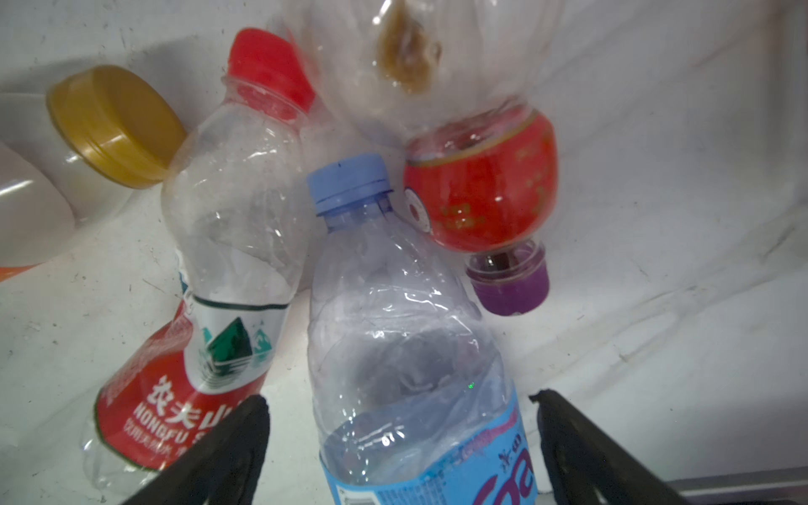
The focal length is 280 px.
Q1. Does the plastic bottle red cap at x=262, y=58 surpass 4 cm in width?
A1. No.

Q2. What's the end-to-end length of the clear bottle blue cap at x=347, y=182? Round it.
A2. 3 cm.

